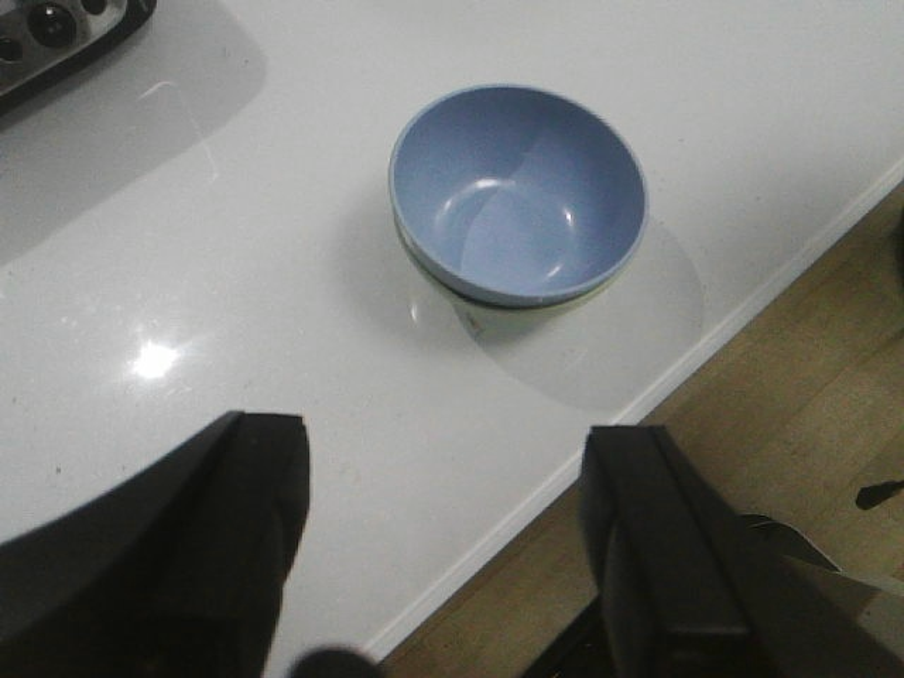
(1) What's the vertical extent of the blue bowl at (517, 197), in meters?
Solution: 0.081
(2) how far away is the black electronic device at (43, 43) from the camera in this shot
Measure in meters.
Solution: 0.444
